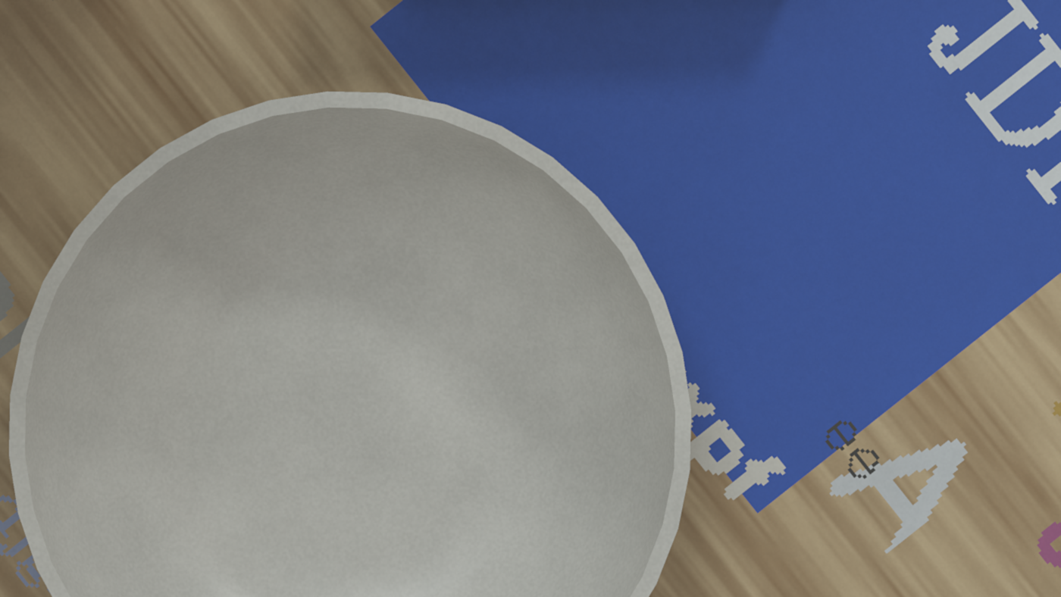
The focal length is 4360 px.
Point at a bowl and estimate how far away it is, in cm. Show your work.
Pixel: (349, 371)
Edge pixels: (20, 344), (679, 344)
Size in the image = 679 - 20 = 659 px
Physical size ≈ 12.4 cm
Distance = focal length * physical size / size in the image = 4360 * 12.4 / 659 = 82.0 cm
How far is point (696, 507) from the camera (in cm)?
85.9
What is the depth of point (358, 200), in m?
0.848
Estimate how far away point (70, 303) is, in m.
0.832
